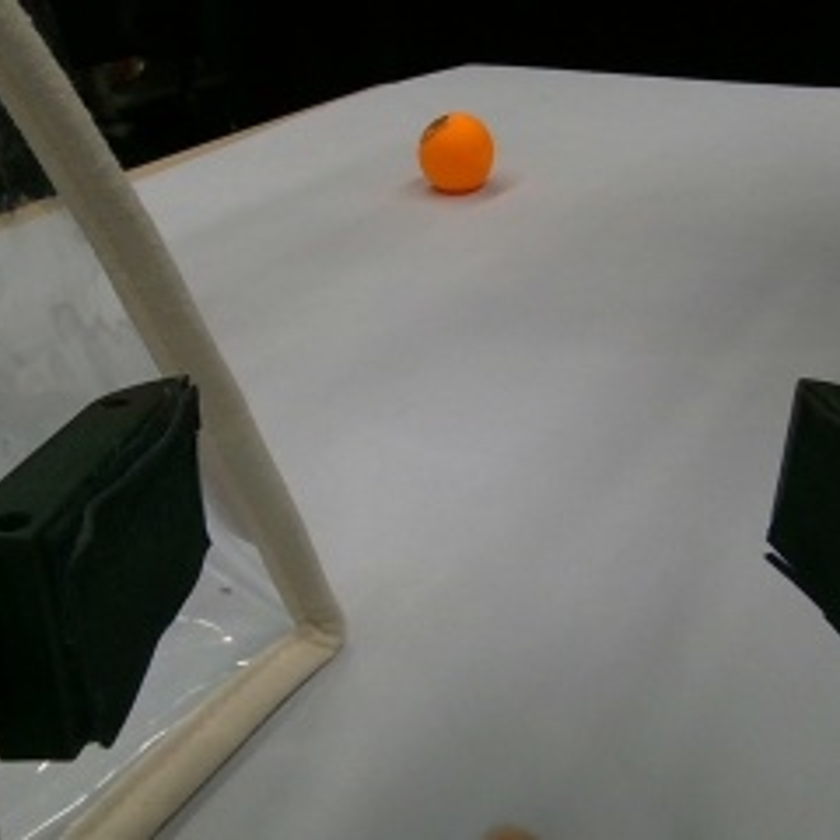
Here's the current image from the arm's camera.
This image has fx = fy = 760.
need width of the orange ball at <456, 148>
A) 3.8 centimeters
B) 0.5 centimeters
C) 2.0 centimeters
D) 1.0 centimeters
A
